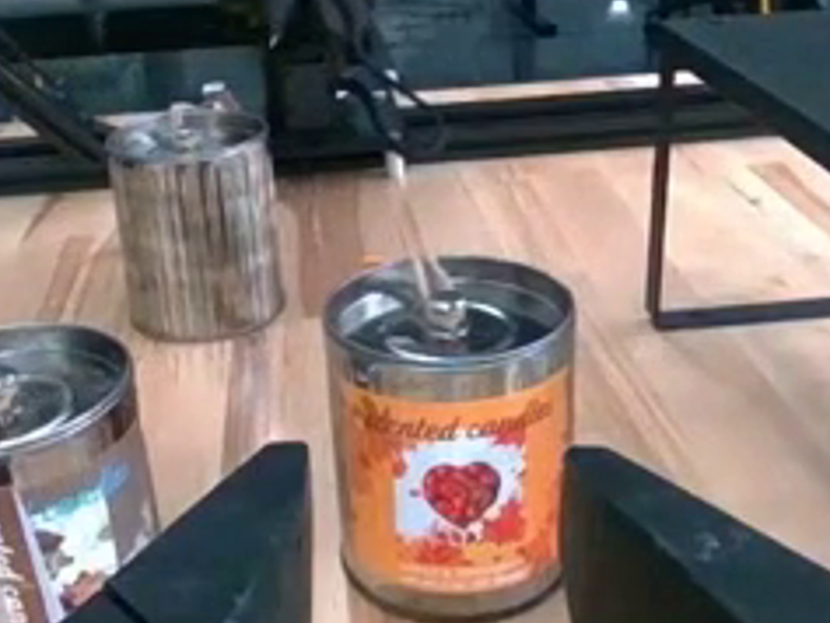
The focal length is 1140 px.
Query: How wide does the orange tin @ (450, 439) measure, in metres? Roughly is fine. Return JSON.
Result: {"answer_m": 0.07}
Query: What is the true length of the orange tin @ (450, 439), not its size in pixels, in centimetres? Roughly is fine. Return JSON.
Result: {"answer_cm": 11}
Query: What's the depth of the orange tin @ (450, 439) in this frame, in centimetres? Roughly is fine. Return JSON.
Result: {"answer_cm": 32}
